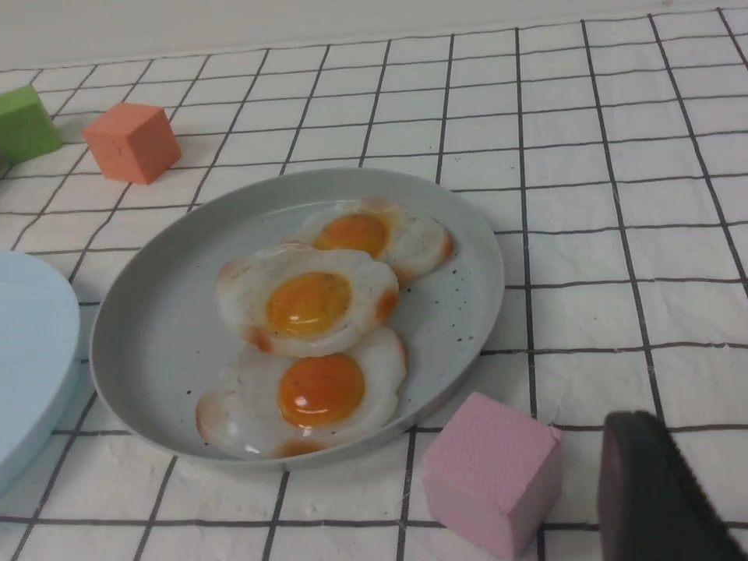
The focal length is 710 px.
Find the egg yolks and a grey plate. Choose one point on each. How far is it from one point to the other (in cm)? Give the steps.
Egg yolks: pixel (308, 301), depth ≈ 31.8 cm
Grey plate: pixel (162, 334), depth ≈ 33.8 cm
Difference in the image plane ≈ 7.5 cm
Depth difference = 33.8 - 31.8 = 2.0 cm
Total distance = sqrt(difference in the image plane^2 + depth difference^2) = sqrt(7.5^2 + 2.0^2) = 7.8 cm
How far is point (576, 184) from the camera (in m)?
0.385
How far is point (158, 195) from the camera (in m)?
0.435
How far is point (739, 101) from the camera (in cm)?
42.2
